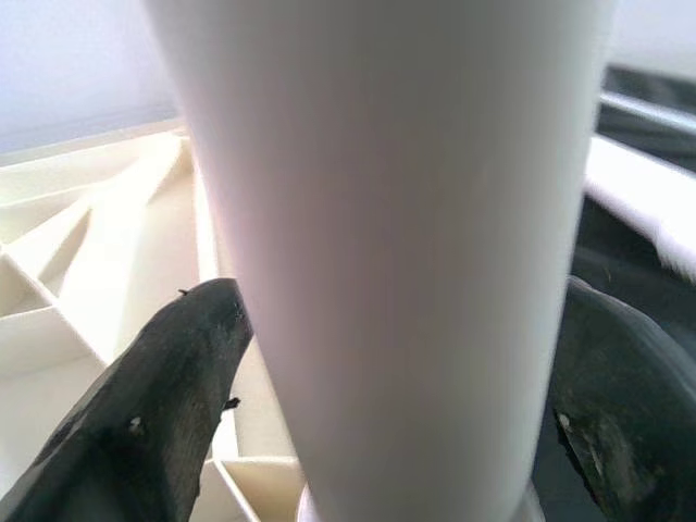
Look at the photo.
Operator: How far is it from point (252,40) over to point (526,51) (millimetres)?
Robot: Somewhere around 33 millimetres.
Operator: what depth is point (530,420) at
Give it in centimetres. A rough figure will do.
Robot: Somewhere near 7 centimetres.
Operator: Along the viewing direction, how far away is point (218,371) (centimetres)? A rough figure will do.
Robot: Its depth is about 7 centimetres.
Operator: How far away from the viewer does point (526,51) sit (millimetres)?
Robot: About 51 millimetres.
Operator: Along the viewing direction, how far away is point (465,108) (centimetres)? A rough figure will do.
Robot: Maybe 4 centimetres.
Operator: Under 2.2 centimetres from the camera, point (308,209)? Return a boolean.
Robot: False
